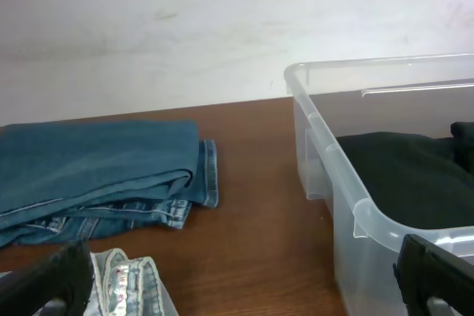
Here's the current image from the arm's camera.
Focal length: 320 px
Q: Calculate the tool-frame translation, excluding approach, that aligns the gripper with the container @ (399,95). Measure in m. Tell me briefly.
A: Go 0.187m right and 0.048m down.
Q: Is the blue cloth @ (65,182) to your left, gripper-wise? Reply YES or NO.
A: YES
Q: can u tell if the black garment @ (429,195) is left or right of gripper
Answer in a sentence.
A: To bring the tool in line with the black garment @ (429,195), nudge it right.
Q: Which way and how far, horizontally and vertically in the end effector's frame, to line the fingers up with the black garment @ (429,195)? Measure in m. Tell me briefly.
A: Move 0.159m right and 0.091m down.
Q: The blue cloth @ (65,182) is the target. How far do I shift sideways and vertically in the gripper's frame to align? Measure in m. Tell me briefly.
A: You'd move 0.192m left and 0.113m down.
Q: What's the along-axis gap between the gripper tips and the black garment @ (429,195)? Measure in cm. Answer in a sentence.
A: The axial distance from the jaws to the black garment @ (429,195) is 15.6cm.
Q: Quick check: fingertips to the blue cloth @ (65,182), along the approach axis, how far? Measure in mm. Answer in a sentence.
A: The forward offset of the blue cloth @ (65,182) from the gripper's fingertips along the tool axis is 208mm.
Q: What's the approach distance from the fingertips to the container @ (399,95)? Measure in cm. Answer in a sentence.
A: The forward offset of the container @ (399,95) from the gripper's fingertips along the tool axis is 30.7cm.
